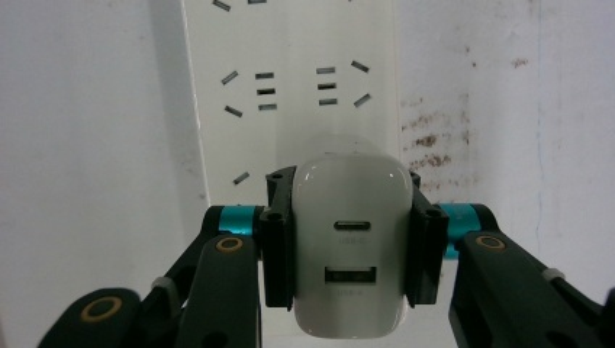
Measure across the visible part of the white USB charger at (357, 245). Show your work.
Physical size ≈ 2.9 cm
Edge pixels: (296, 245), (405, 245)
Size in pixels = 405 − 296 = 109 px
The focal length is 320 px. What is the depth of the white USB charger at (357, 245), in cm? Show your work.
Depth = focal length × physical size ÷ size in pixels = 320 × 2.9 ÷ 109 = 8.5 cm
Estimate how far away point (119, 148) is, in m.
0.161
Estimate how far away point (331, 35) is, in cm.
12.8
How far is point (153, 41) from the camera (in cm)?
15.4
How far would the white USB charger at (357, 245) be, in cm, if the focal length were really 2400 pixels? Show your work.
Depth = focal length × physical size ÷ size in pixels = 2400 × 2.9 ÷ 109 = 63.9 cm
